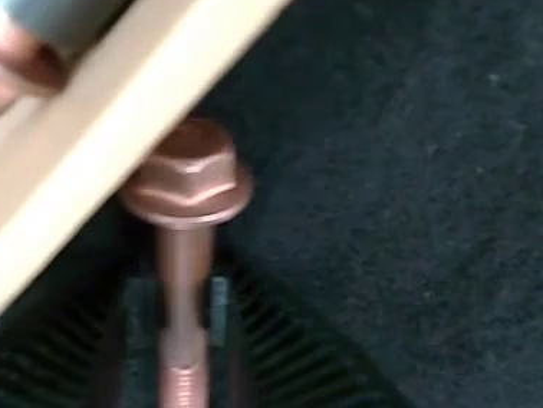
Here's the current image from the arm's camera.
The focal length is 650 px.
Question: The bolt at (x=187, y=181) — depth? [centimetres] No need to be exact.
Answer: About 9 centimeters.

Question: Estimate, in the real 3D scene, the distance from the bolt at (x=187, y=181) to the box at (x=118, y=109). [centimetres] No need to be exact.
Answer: About 3 centimeters.

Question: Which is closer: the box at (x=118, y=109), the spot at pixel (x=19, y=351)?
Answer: The box at (x=118, y=109).

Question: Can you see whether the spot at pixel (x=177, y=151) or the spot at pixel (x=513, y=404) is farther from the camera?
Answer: The spot at pixel (x=513, y=404).

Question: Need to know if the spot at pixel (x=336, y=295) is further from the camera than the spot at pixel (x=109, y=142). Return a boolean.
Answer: True

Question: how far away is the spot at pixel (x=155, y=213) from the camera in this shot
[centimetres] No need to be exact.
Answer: About 9 centimeters.

